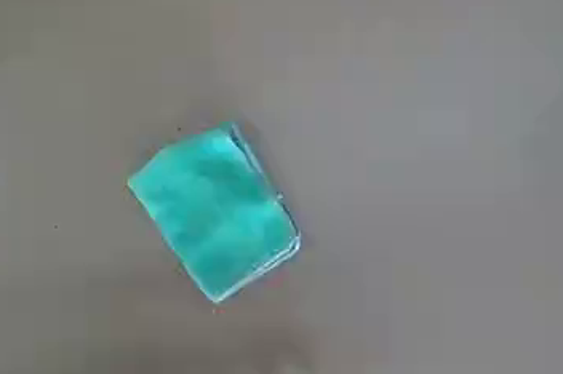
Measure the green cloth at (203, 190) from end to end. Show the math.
Physical size: about 14.9 cm
Edges: (174, 143), (258, 276)
Apparent size = sqrt((258 - 174)^2 + (276 - 143)^2) = 157 px
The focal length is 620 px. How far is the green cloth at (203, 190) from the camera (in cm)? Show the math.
Distance = focal length * physical size / apparent size = 620 * 14.9 / 157 = 58.8 cm
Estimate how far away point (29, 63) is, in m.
0.595
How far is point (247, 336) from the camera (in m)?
0.620
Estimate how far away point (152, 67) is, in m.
0.595
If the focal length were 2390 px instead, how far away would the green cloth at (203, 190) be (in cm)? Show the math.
Distance = focal length * physical size / apparent size = 2390 * 14.9 / 157 = 226.8 cm
